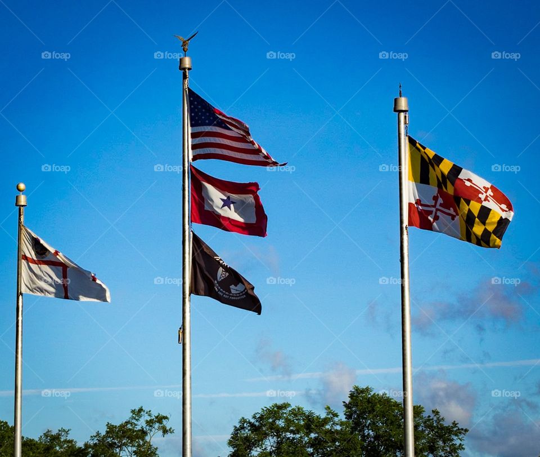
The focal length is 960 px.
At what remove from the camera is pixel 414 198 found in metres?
24.3

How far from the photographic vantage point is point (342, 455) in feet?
261

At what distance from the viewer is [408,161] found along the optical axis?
2430 centimetres

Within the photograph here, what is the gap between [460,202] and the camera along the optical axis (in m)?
24.1

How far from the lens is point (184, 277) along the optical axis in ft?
78.4

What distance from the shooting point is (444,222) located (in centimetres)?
2416

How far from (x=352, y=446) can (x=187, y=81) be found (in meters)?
59.0

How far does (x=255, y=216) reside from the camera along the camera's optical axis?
967 inches

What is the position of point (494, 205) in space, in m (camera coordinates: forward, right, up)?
(24.06, 5.64, 0.58)

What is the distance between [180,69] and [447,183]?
757 cm

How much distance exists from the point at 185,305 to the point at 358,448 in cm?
5832

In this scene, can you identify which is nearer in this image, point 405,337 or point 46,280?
point 405,337

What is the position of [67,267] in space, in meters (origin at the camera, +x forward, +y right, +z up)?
(28.44, -6.03, -1.15)

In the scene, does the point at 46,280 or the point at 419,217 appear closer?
the point at 419,217

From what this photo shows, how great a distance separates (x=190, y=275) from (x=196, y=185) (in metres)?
2.36

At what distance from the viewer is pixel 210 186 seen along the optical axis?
24.6 metres

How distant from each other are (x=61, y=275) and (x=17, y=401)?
4.43 meters

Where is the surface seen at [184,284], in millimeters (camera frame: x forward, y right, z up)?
(23844, -2140, -1389)

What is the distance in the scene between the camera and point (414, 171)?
963 inches

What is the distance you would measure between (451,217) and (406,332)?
10.4 feet
